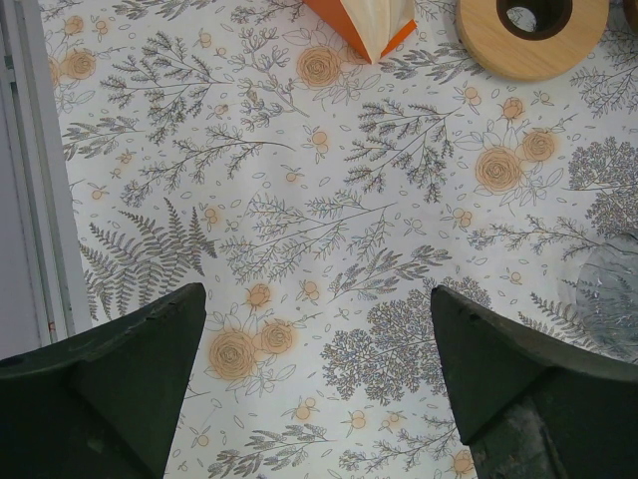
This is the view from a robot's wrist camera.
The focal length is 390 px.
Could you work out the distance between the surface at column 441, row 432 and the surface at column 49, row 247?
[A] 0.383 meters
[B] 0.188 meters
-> A
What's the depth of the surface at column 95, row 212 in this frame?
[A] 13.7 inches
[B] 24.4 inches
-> A
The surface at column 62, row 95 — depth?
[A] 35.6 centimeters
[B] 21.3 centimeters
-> A
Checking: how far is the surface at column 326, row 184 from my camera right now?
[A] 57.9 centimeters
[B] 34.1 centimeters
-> B
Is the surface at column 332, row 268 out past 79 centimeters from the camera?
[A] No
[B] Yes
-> A
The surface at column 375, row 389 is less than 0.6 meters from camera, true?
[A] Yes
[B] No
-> A
